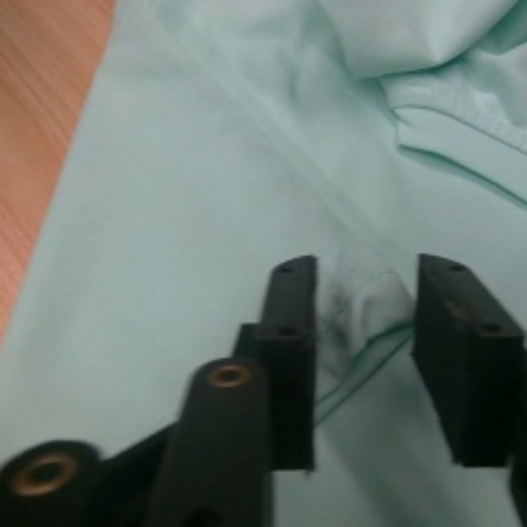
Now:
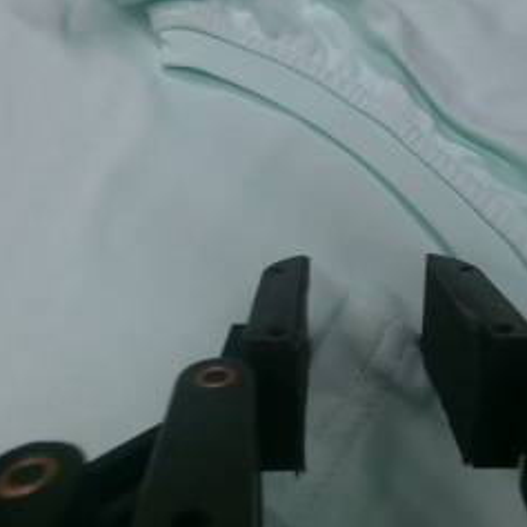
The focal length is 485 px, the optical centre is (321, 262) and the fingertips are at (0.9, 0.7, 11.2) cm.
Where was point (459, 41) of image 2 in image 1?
out of view
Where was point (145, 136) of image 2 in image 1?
[384, 225]
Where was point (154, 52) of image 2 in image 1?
[389, 129]
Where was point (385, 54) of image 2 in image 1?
out of view
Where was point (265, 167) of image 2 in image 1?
[518, 276]
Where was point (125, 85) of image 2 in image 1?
[359, 162]
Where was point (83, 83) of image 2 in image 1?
[315, 154]
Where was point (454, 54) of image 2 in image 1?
out of view
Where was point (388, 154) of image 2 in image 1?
out of view
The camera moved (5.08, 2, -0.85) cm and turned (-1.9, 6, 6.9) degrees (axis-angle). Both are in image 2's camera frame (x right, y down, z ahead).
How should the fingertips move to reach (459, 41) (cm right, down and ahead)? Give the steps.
In image 1: out of view, so can't triangulate
Depth: about 14.8 cm
Right of the camera = (x - centre x) * depth / focal length = (459 - 321) * 14.8 / 485 = 4.2 cm
Down from the camera = (y - centre y) * depth / focal length = (41 - 262) * 14.8 / 485 = -6.7 cm
From the fingertips = (right, down, depth) - fingertips = (4.2, -6.7, 14.8) - (0.9, 0.7, 11.2) = (3.3, -7.4, 3.6) cm
If I closed now, would that point be between the fingertips? no
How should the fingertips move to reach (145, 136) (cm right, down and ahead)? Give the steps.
In image 1: (384, 225)
Lens distortion: small
Without the rotation = (384, 225) rotated by (1.9, -6, -6.9) degrees = (327, 205)
Parallax in x = 327 - 145 = 182 px
Pixels from centre = 327 - 321 = 6 px
Depth = (focal length * move right - pixels from centre * move ahead) / parallax = (485 * 5.08 - 6 * (-0.85)) / 182 = (2463.8 - (-5.1)) / 182 = 2468.9 / 182 = 13.6 cm
Right of the camera = (x - centre x) * depth / focal length = (145 - 321) * 13.6 / 485 = -4.9 cm
Down from the camera = (y - centre y) * depth / focal length = (136 - 262) * 13.6 / 485 = -3.5 cm
From the fingertips = (right, down, depth) - fingertips = (-4.9, -3.5, 13.6) - (0.9, 0.7, 11.2) = (-5.8, -4.2, 2.4) cm
If I closed now, would that point be between the fingertips? no
